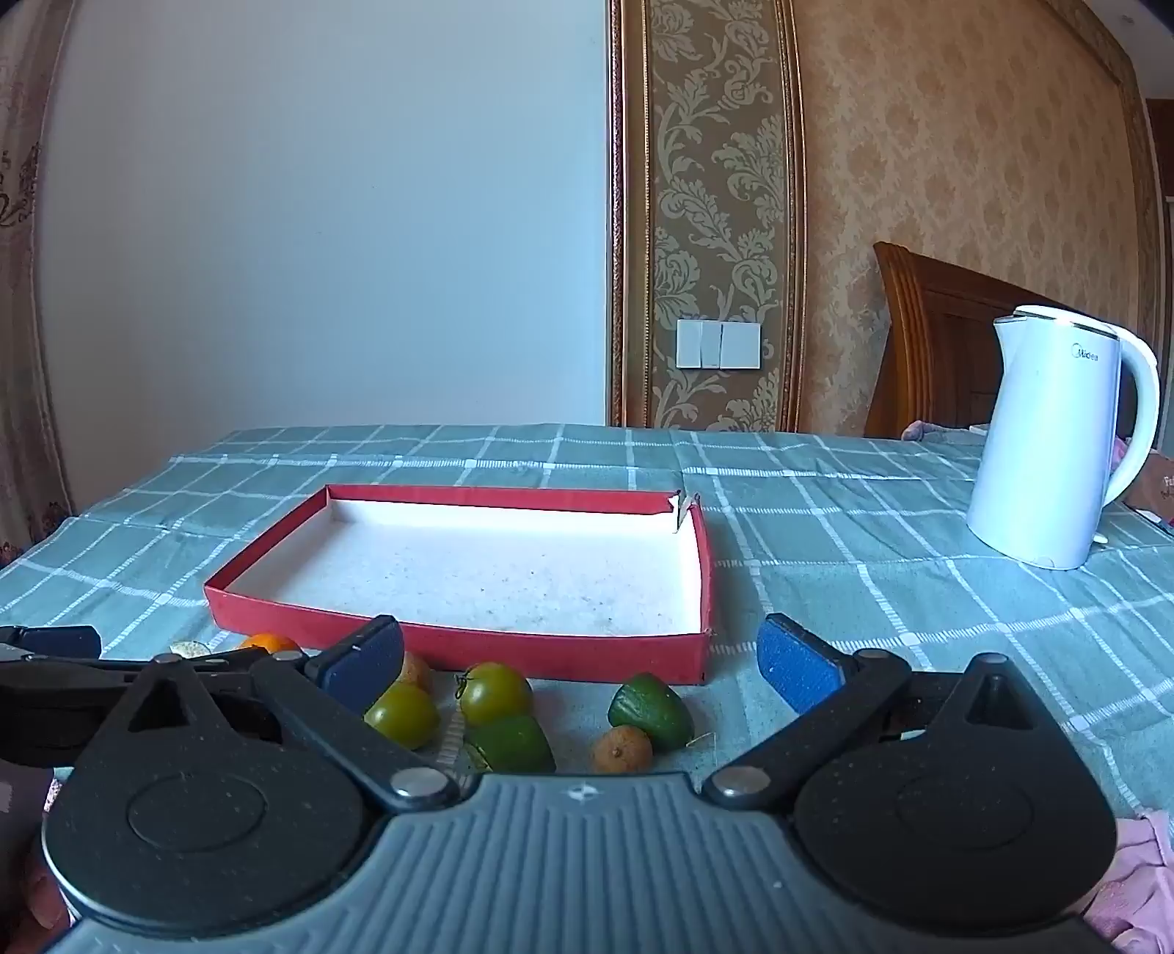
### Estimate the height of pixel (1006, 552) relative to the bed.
0.0 in

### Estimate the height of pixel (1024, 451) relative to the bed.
3.8 in

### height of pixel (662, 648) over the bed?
1.1 in

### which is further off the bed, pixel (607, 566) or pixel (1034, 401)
Pixel (1034, 401)

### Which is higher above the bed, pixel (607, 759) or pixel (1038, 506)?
Pixel (1038, 506)

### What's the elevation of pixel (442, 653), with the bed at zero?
0.6 in

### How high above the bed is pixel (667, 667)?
0.6 in

